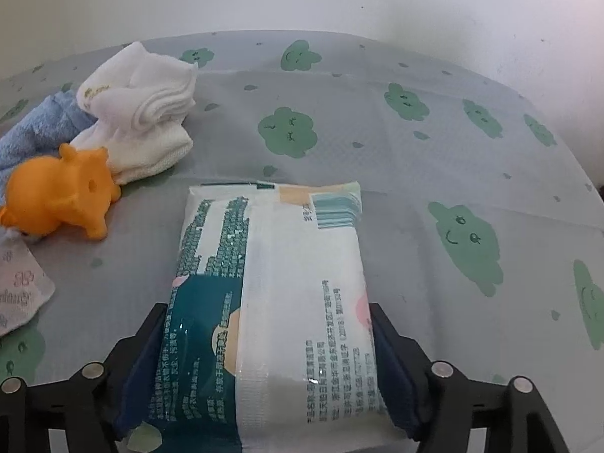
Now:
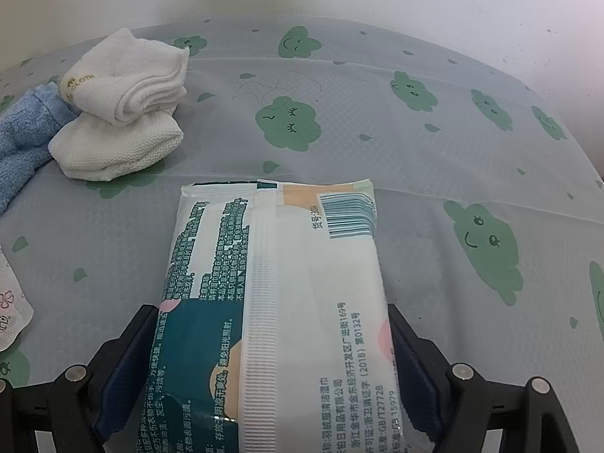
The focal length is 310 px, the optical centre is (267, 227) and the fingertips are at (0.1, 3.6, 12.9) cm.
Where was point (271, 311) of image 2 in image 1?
[266, 286]
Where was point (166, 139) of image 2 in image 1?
[177, 147]
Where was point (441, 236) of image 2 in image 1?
[423, 232]
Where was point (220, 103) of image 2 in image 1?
[226, 113]
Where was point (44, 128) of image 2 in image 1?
[63, 132]
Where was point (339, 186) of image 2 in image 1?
[329, 187]
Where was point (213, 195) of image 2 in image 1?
[218, 194]
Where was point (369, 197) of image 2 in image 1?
[356, 196]
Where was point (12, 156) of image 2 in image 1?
[32, 157]
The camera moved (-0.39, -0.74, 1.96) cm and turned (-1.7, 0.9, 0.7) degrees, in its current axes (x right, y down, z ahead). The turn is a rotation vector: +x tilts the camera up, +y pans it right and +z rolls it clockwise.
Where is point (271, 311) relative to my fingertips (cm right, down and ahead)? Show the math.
Same point in image 1: (266, 286)
Lens distortion: small
With the camera's turn undone = (266, 286) rotated by (1.7, -0.9, -0.7) degrees = (262, 277)
Disparity in y = 277 − 311 = -34 px
Pixels from centre = 277 − 227 = 50 px
Depth = (focal length × move down − pixels from centre × move ahead) / disparity = (310 × (-0.74) − 50 × 1.96) / (-34) = (-229.4 − 98) / (-34) = -327.4 / (-34) = 9.6 cm
Right of the camera = (x − centre x) × depth / focal length = (271 − 267) × 9.6 / 310 = 0.1 cm
Down from the camera = (y − centre y) × depth / focal length = (311 − 227) × 9.6 / 310 = 2.6 cm
Offset = (right, down, depth) − fingertips = (0.1, 2.6, 9.6) − (0.1, 3.6, 12.9) = (0.0, -1.0, -3.3) cm
Between the fingers? maybe
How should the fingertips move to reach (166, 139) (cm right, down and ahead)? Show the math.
Same point in image 1: (177, 147)
Lens distortion: small
With the camera's turn undone = (177, 147) rotated by (1.7, -0.9, -0.7) degrees = (170, 138)
Disparity in x = 170 − 166 = 4 px, too small to triangulate
Depth ≈ 16.3 cm
Right of the camera ≈ -5.6 cm
Down from the camera ≈ -4.9 cm
Offset = (right, down, depth) − fingertips = (-5.6, -4.9, 16.3) − (0.1, 3.6, 12.9) = (-5.7, -8.5, 3.4) cm
Between the fingers? no
